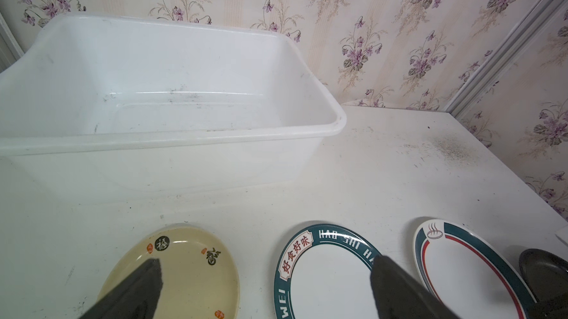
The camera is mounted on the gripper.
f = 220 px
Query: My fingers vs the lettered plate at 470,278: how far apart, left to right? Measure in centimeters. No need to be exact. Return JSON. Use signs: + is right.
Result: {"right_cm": 32}
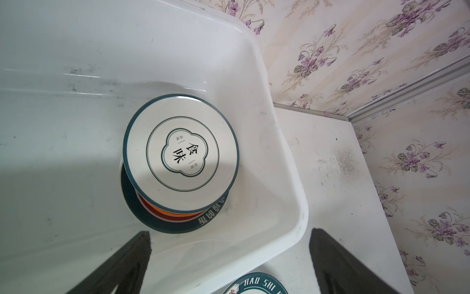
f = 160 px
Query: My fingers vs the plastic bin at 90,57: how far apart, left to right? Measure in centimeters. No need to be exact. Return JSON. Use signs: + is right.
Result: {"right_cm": -21}
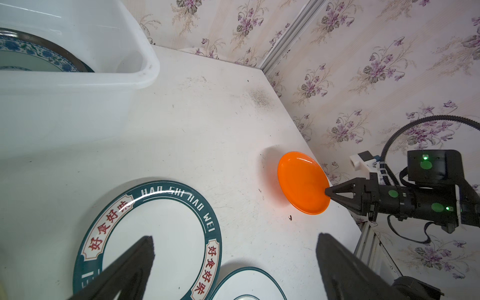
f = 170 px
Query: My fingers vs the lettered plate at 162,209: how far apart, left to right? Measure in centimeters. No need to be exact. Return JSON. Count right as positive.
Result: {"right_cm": -12}
